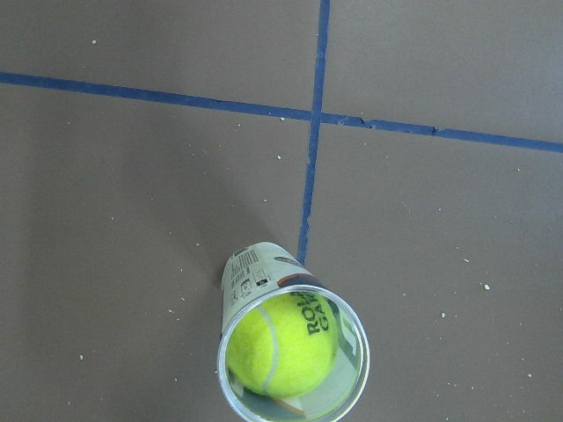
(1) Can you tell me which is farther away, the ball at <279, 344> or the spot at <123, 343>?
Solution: the spot at <123, 343>
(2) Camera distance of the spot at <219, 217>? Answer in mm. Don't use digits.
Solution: four hundred one millimetres
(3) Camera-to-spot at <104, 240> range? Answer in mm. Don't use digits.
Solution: three hundred eighty-seven millimetres
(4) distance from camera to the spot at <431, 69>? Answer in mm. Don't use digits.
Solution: four hundred twenty-three millimetres
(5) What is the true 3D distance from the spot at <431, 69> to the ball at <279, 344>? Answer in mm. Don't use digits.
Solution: three hundred thirty millimetres
